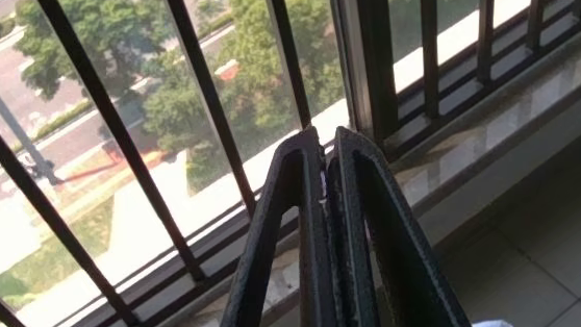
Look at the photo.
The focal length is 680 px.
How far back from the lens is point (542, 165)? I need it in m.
Maybe 1.573 m.
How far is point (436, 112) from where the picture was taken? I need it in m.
The depth is 1.287 m.
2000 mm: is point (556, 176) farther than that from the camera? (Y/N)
N.
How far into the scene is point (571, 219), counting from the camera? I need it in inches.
58.1 in or so.
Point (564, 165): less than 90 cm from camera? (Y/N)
N.
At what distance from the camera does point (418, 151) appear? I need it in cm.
Roughly 129.8 cm from the viewpoint.
